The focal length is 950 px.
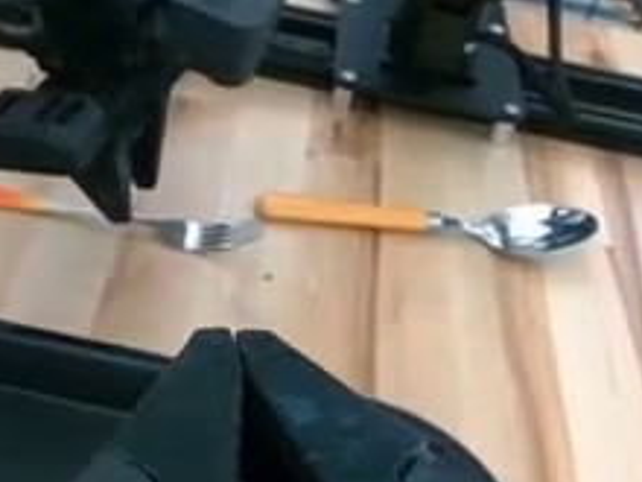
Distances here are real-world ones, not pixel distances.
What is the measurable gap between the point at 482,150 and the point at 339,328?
20.0 centimetres

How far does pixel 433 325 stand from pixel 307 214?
0.306 feet

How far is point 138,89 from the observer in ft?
1.362

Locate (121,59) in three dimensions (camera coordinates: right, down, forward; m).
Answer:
(-0.087, -0.079, 0.402)

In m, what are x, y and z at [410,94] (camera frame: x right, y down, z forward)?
(0.055, -0.095, 0.628)

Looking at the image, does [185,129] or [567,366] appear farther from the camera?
[185,129]

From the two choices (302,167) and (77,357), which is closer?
(77,357)

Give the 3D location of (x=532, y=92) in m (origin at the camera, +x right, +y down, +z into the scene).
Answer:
(0.140, -0.102, 0.671)

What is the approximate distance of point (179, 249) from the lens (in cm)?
50.0

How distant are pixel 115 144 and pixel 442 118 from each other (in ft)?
0.955

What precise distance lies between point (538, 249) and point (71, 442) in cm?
29.2

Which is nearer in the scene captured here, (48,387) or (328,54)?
(48,387)

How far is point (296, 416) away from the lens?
0.083 meters

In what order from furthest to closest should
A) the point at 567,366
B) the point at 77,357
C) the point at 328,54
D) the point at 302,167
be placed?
the point at 328,54, the point at 302,167, the point at 567,366, the point at 77,357

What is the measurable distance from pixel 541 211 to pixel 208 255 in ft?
0.661

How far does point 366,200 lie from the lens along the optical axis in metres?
0.568

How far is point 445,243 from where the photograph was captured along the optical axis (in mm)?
555

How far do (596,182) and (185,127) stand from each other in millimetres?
262

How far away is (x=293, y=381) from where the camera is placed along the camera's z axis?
9.1 cm

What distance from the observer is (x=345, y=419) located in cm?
8.3

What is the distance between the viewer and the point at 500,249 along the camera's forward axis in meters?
0.562

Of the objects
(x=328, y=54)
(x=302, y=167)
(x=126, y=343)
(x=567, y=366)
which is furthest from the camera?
(x=328, y=54)

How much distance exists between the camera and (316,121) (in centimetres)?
61.6
